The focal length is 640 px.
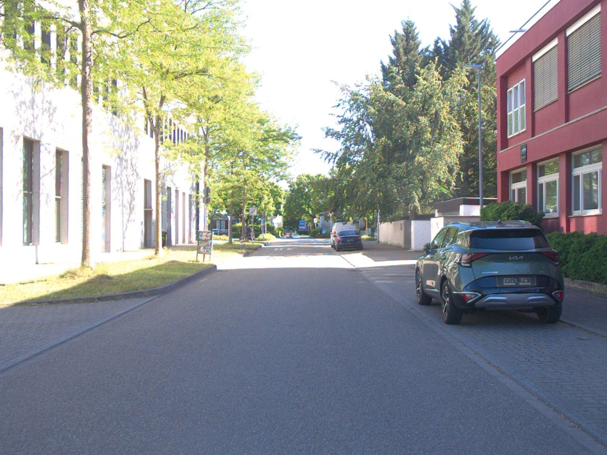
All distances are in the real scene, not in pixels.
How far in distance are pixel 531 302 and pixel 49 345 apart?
698cm

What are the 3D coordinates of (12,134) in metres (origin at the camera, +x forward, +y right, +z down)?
(22.20, -9.95, -3.03)

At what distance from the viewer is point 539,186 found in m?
22.8

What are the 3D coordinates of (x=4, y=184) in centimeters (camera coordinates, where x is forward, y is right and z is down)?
(2165, -996, -138)

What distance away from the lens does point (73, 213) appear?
27990 millimetres

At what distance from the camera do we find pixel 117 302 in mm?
13475

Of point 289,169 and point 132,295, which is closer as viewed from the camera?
point 132,295

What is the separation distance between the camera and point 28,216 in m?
24.6

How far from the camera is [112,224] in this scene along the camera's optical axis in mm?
33804

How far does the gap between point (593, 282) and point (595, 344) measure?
6834mm

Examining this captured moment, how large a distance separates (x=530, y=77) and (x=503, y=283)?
1549 cm

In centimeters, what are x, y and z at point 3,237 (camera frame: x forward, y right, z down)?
(2170, -1004, 31)

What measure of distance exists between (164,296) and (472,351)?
28.4 ft

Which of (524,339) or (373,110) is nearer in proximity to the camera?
(524,339)

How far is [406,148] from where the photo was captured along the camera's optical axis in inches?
1779

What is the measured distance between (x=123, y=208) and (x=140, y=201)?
3.82 meters

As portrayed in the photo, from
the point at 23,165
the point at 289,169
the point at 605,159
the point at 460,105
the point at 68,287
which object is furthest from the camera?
the point at 289,169

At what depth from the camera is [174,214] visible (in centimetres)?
4969

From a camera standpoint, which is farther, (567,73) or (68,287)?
(567,73)

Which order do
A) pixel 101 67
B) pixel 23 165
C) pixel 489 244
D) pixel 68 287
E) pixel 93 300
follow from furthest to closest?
1. pixel 23 165
2. pixel 101 67
3. pixel 68 287
4. pixel 93 300
5. pixel 489 244

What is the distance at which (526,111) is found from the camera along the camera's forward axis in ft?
77.6

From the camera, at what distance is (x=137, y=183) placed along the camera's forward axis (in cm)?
3873

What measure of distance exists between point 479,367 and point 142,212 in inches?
1373
